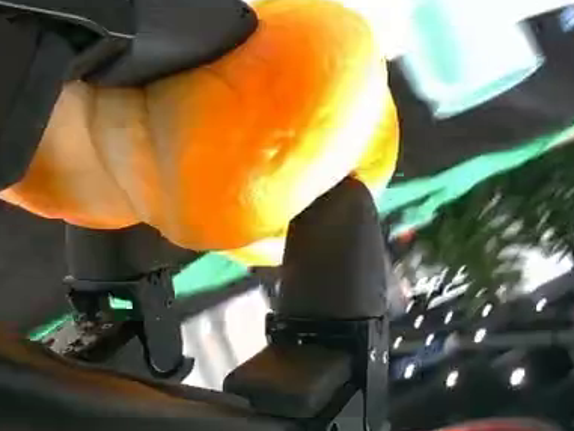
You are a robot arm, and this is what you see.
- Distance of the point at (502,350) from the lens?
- 194.4 in
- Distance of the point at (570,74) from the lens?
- 38.6 in
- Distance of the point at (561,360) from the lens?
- 188.5 in
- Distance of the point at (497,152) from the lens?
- 37.4 in
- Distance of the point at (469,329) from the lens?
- 198.9 in
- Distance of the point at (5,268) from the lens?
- 29.5 in
